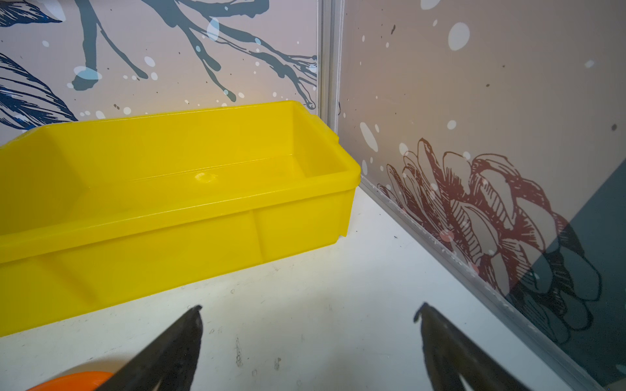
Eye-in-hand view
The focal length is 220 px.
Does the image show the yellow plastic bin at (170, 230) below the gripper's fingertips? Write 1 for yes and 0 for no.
0
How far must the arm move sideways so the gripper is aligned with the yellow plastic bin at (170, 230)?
4.5 inches to the left
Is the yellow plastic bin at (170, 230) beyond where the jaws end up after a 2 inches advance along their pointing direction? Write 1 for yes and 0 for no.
1
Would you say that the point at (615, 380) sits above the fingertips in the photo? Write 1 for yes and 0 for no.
0
